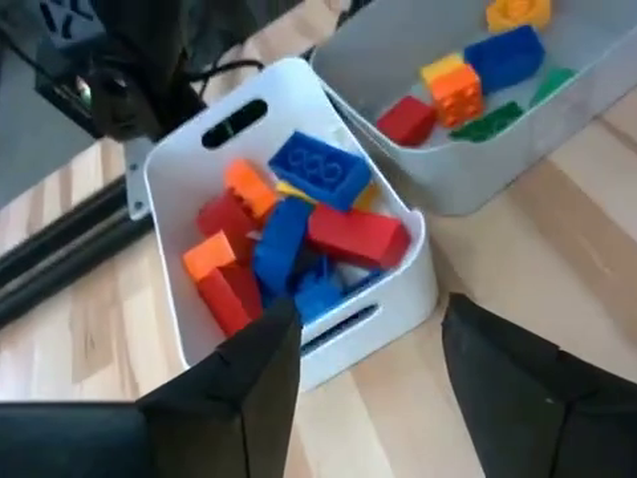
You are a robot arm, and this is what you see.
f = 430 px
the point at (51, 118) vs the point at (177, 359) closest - The point at (177, 359)
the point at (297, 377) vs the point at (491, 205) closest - The point at (297, 377)
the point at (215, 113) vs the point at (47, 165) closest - The point at (215, 113)
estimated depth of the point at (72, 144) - 233 centimeters
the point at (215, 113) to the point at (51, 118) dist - 283 centimeters
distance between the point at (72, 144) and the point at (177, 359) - 243 centimeters
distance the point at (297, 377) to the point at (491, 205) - 22 centimeters
